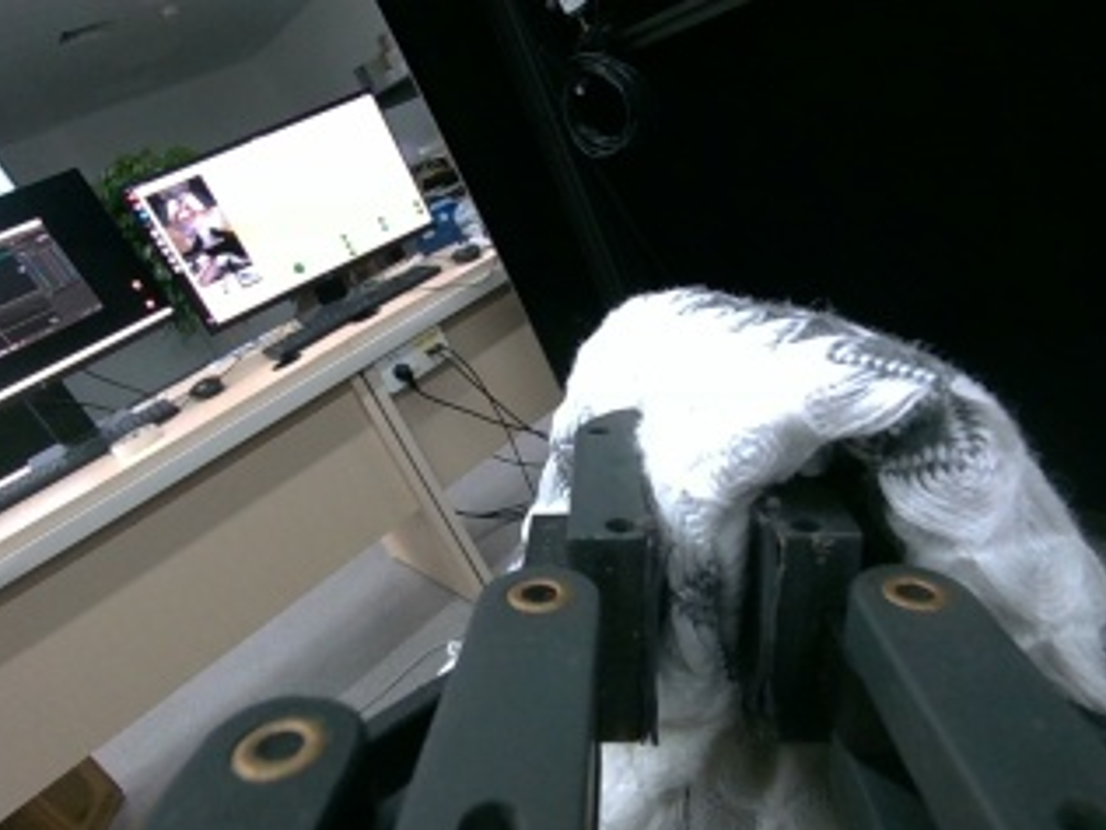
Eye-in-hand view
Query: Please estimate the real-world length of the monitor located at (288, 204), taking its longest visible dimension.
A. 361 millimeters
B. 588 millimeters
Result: B
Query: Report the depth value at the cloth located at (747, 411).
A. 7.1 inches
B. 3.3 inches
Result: B
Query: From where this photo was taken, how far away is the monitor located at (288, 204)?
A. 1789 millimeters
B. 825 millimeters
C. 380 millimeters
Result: A
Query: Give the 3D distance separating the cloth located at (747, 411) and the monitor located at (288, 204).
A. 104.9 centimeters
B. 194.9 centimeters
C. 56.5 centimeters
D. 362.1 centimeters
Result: B
